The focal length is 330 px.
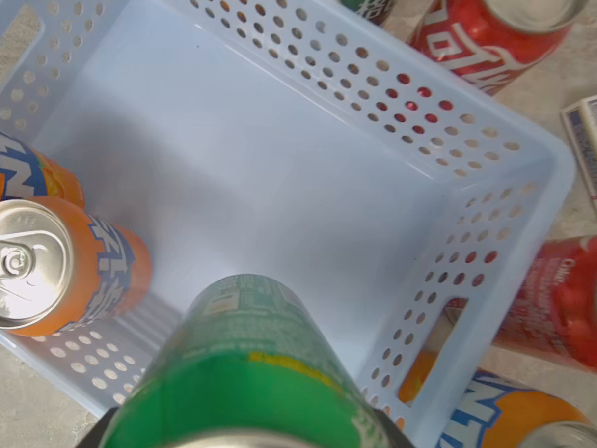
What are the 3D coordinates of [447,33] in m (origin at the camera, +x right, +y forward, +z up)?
(0.078, 0.200, 0.096)

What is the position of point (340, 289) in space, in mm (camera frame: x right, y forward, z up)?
(30, 265, -48)

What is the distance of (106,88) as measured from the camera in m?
0.256

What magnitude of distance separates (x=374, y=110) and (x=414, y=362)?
0.163 metres

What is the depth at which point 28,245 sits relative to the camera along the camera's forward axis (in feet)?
0.433

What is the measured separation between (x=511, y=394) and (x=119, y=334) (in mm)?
242

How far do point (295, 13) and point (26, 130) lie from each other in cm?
21.8

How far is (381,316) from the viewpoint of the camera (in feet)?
0.877

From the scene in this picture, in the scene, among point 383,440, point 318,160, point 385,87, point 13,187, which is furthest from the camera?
point 318,160

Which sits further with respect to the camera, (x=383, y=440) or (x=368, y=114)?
(x=368, y=114)

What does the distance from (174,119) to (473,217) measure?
234mm

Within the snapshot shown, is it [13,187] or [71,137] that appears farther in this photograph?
[71,137]

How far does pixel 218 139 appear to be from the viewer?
26.6 centimetres

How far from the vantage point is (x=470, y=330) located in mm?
191

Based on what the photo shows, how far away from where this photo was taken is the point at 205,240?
0.833 ft

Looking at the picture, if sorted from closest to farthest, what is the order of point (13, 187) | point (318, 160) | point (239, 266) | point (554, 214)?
point (13, 187) → point (554, 214) → point (239, 266) → point (318, 160)

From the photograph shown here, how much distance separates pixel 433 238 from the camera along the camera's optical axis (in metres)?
0.279

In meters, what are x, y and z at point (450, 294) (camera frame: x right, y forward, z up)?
(0.091, 0.222, -0.041)

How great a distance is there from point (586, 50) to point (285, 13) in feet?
0.869

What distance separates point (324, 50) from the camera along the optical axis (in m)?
0.231

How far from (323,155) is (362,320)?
0.410ft

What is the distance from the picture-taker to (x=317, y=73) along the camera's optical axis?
0.833 ft

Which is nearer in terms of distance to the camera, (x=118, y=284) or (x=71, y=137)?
(x=118, y=284)
